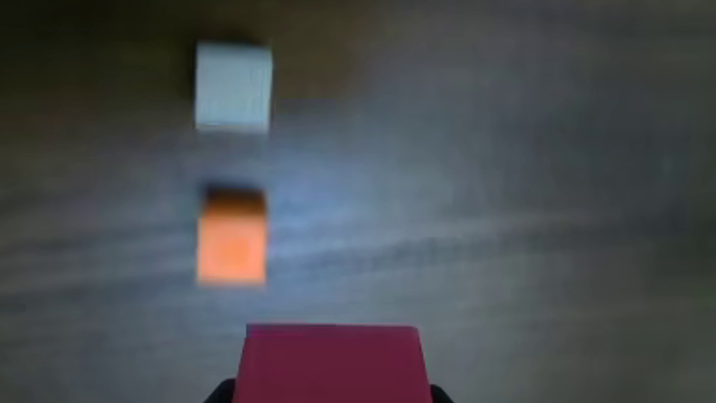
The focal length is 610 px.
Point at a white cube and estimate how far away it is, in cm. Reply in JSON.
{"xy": [234, 66], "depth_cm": 21.6}
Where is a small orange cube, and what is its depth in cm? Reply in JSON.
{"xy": [234, 222], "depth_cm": 22.1}
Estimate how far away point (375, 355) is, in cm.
8.5
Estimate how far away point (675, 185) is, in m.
0.266
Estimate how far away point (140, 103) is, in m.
0.231
